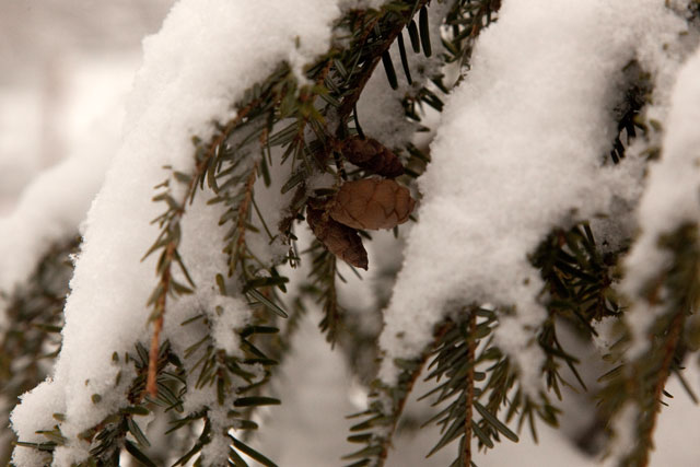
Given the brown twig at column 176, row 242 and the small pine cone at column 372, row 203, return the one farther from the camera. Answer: That's the small pine cone.
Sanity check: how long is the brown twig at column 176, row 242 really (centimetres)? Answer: It's 6.1 centimetres long.
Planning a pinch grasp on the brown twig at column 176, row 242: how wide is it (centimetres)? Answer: roughly 0.2 centimetres
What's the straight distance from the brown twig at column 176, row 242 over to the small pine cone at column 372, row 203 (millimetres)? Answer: Around 48 millimetres.
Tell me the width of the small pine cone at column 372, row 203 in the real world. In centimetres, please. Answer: Maybe 1.2 centimetres.
